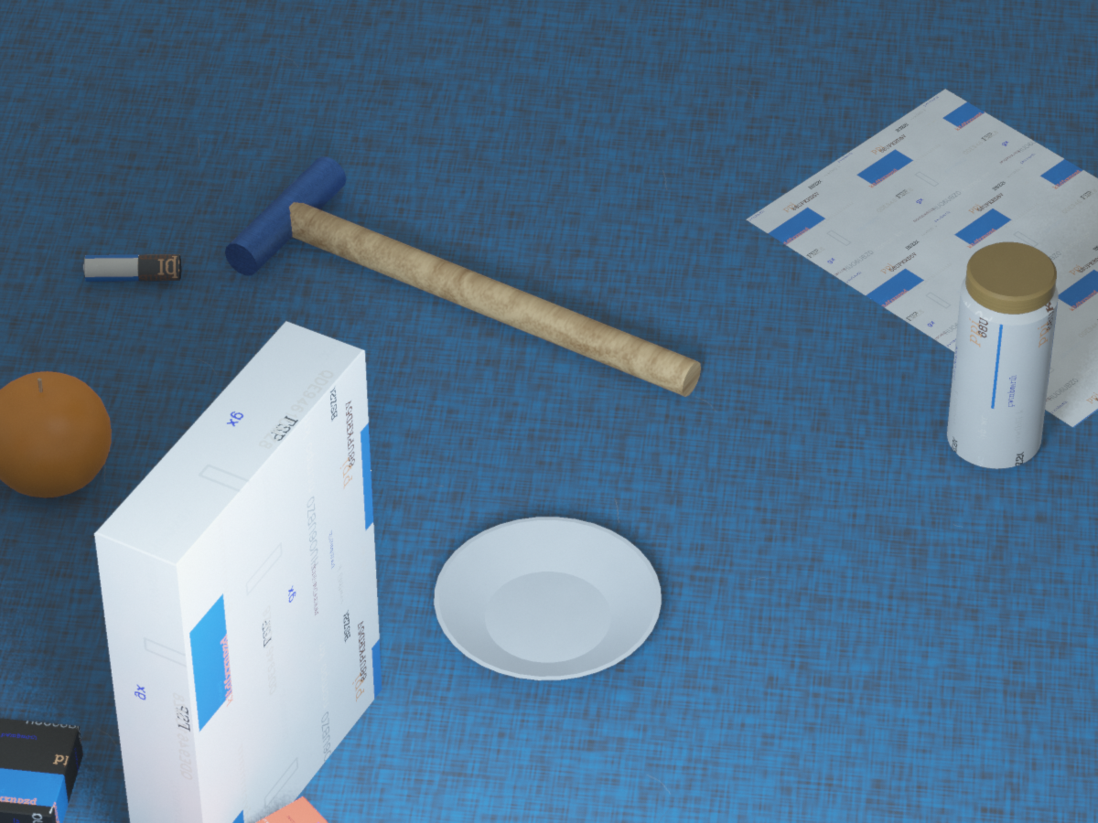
Under 5.1 ft from the camera, the battery located at (x=132, y=268)?
no
The spot at pixel (x=17, y=568) — depth? (in feet) Number only.
7.8
From where this photo was taken, how far away is the jar located at (x=1003, y=355)? (in feet) Number only.
7.7
distance camera the spot at pixel (x=998, y=448)
(in feet) Number only.
7.9
I'm trying to figure out how much farther back the spot at pixel (x=191, y=75) is than the spot at pixel (x=313, y=628). Any idea? (in feet) Number only.
1.9
Please give distance of the hammer located at (x=445, y=280) from the spot at pixel (x=998, y=448). (in feet) Number only.
1.3
Check: the hammer located at (x=445, y=280) nearer than 3.6 ft to camera?
no
Estimate how far from the lens the spot at pixel (x=328, y=181) is. (in feet) Number only.
8.6
